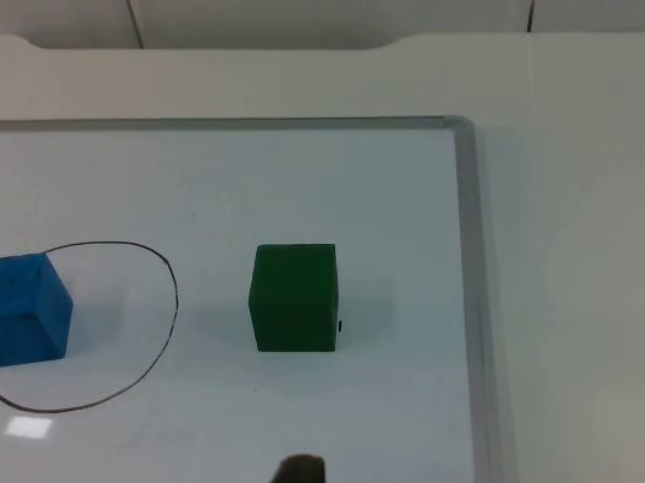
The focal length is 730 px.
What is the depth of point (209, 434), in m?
0.43
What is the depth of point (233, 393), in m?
0.44
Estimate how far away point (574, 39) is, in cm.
68.0
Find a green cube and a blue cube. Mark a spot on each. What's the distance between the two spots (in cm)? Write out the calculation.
Green cube: at (294, 298), depth ≈ 42.2 cm
Blue cube: at (21, 308), depth ≈ 43.0 cm
Difference in the image plane ≈ 16.0 cm
Depth difference = 43.0 - 42.2 = 0.8 cm
Total distance = √(difference in the image plane² + depth difference²) = √(16.0² + 0.8²) = 16.0 cm
